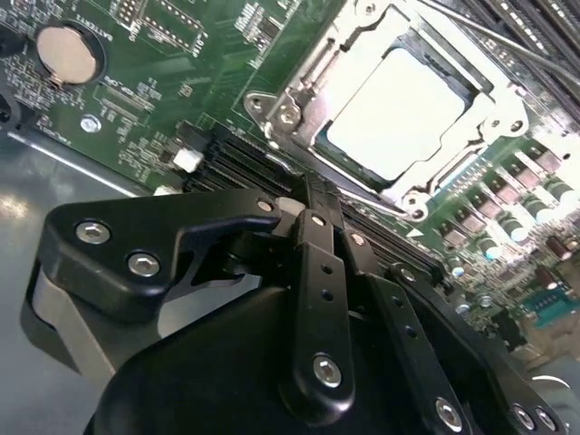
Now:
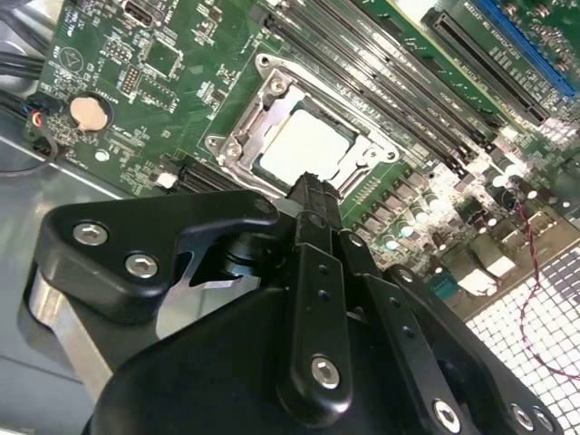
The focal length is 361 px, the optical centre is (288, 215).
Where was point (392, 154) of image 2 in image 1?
[519, 124]
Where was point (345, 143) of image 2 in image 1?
[459, 105]
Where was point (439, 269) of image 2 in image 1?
[553, 284]
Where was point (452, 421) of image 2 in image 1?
on the gripper
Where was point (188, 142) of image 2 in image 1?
[219, 104]
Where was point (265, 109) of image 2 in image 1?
[344, 48]
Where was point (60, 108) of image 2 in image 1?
[23, 48]
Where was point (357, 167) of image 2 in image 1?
[468, 143]
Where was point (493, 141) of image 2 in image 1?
out of view
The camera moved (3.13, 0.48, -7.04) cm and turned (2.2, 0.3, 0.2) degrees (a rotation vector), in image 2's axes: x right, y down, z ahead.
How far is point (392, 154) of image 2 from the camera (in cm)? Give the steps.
Match in image 1: (519, 124)
Lens distortion: small
Without the rotation = (519, 124) rotated by (-2.2, -0.3, -0.2) degrees = (514, 138)
Shift in x = 514 − 392 = 122 px
Pixels from centre = 514 − 288 = 226 px
Depth = (focal length × move right − pixels from centre × move ahead) ÷ shift = (361 × 3.13 − 226 × (-7.04)) ÷ 122 = (1129.93 − (-1591.04)) ÷ 122 = 2720.97 ÷ 122 = 22.3 cm
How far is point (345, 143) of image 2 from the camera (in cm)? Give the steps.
Match in image 1: (459, 105)
Lens distortion: small
Without the rotation = (459, 105) rotated by (-2.2, -0.3, -0.2) degrees = (454, 120)
Shift in x = 454 − 345 = 109 px
Pixels from centre = 454 − 288 = 166 px
Depth = (focal length × move right − pixels from centre × move ahead) ÷ shift = (361 × 3.13 − 166 × (-7.04)) ÷ 109 = (1129.93 − (-1168.64)) ÷ 109 = 2298.57 ÷ 109 = 21.1 cm
